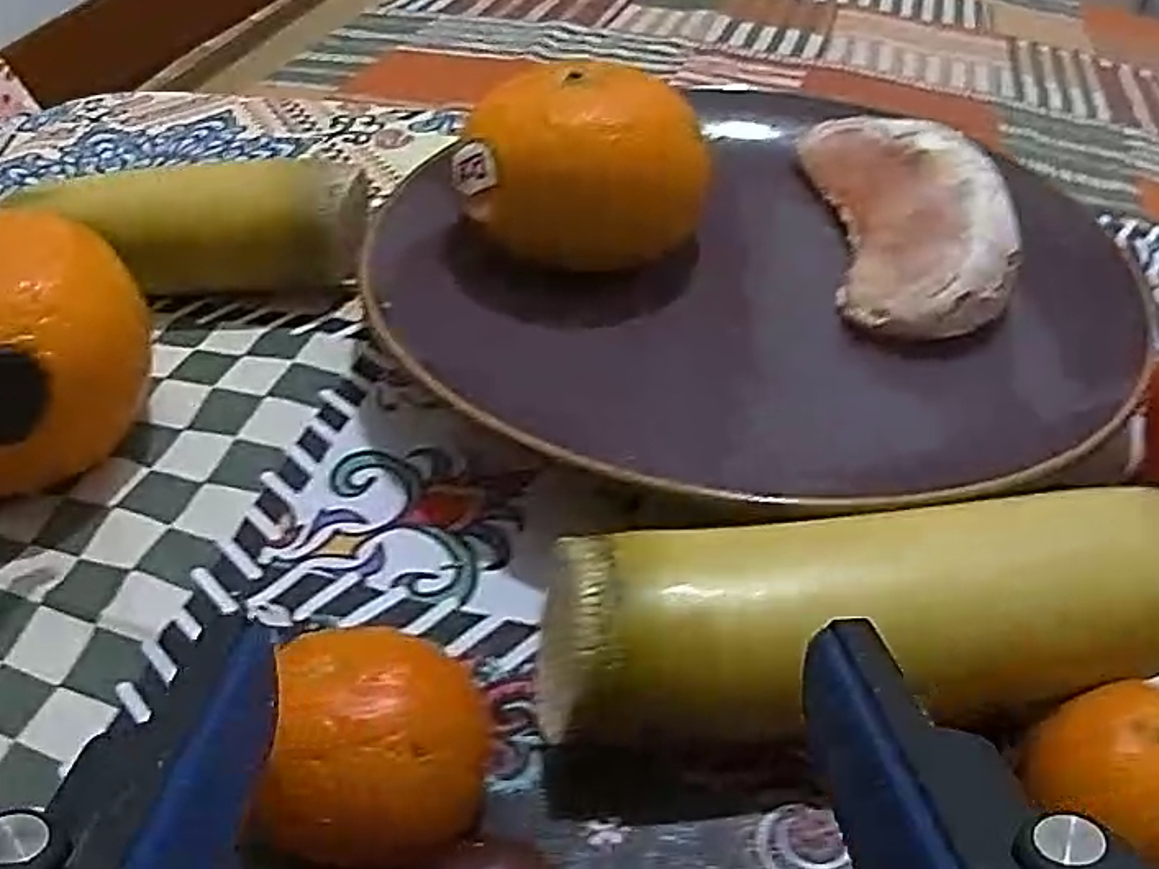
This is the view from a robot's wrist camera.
Out of the tangerine seen at (376, 774) and the dark purple plate seen at (712, 374), which one is the farther away?

the dark purple plate

Is the width of the large orange seen at (584, 159) above 10 cm? (yes/no)

no

What depth does the camera see the large orange seen at (584, 159) at?

roughly 22.7 cm

For the log: distance between the dark purple plate seen at (712, 374) and the tangerine seen at (376, 774)?

roughly 12.7 cm

